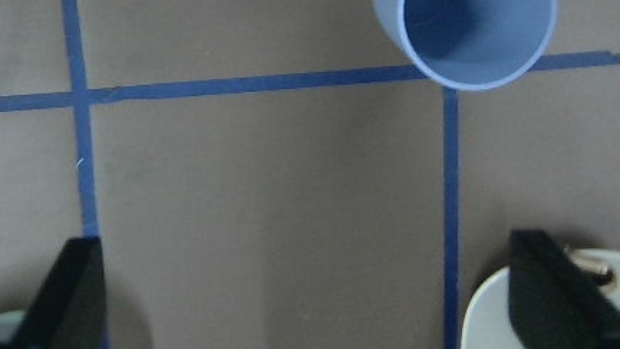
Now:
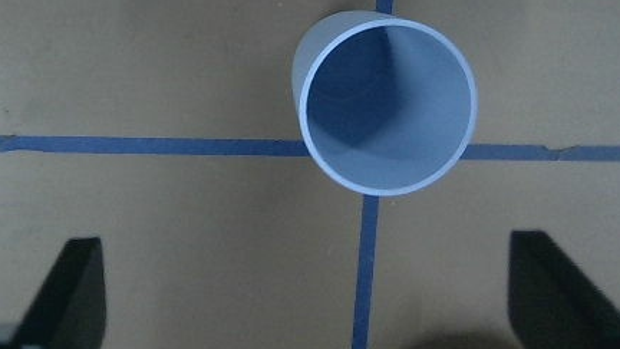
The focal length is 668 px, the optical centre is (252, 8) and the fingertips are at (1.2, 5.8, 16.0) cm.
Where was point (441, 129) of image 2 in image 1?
[523, 29]
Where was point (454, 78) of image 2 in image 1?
out of view
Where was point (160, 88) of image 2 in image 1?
[249, 30]
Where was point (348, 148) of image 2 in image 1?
[437, 59]
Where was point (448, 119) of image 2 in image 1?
[529, 18]
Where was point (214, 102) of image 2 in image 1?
[300, 38]
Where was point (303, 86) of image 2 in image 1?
[397, 1]
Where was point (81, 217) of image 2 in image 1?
[186, 157]
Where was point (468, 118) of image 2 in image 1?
[550, 13]
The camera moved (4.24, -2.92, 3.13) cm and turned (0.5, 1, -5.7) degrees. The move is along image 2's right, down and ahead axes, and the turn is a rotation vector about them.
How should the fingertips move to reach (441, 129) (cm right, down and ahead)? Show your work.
Same point in image 1: (523, 29)
Lens distortion: small
Without the rotation = (523, 29) rotated by (-0.5, -1, 5.7) degrees = (506, 61)
Shift in y = 61 - 129 = -68 px
Pixels from centre = 61 - 8 = 53 px
Depth = (focal length * move down - pixels from centre * move ahead) / shift = (668 * (-2.92) - 53 * 3.13) / (-68) = (-1950.56 - 165.89) / (-68) = -2116.45 / (-68) = 31.1 cm
Right of the camera = (x - centre x) * depth / focal length = (441 - 252) * 31.1 / 668 = 8.8 cm
Down from the camera = (y - centre y) * depth / focal length = (129 - 8) * 31.1 / 668 = 5.6 cm
Offset = (right, down, depth) - fingertips = (8.8, 5.6, 31.1) - (1.2, 5.8, 16.0) = (7.6, -0.2, 15.1) cm
Between the fingers? no
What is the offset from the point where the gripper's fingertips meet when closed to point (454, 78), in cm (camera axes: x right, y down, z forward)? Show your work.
Same point in image 1: out of view, so can't triangulate
Depth: about 30.4 cm
Right of the camera = (x - centre x) * depth / focal length = (454 - 252) * 30.4 / 668 = 9.2 cm
Down from the camera = (y - centre y) * depth / focal length = (78 - 8) * 30.4 / 668 = 3.2 cm
Offset = (right, down, depth) - fingertips = (9.2, 3.2, 30.4) - (1.2, 5.8, 16.0) = (8.0, -2.6, 14.4) cm
Between the fingers? no
